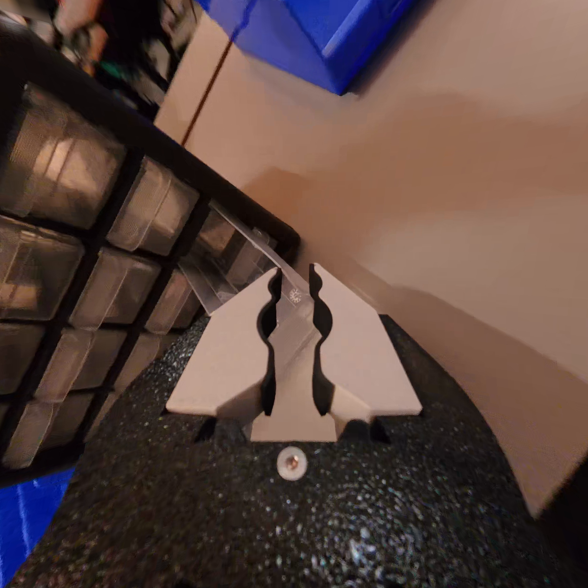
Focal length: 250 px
Q: I want to know how far the spot at (44,406) is from the camera.
A: 169 millimetres
Q: how far is the white table at (413,190) from the black cabinet at (165,143) in real life
A: 186 millimetres
Q: What's the distance to the white table at (413,190) from the camera position?
A: 208 millimetres
Q: Need depth of the black cabinet at (165,143) from the camera.
A: 135 millimetres
Q: Need depth of the spot at (519,577) from the camera.
A: 38 millimetres
Q: Could you tell me how far apart the spot at (313,17) and the spot at (66,47) really are?
A: 1680 millimetres
Q: Depth reading at the spot at (393,574)?
A: 38 millimetres
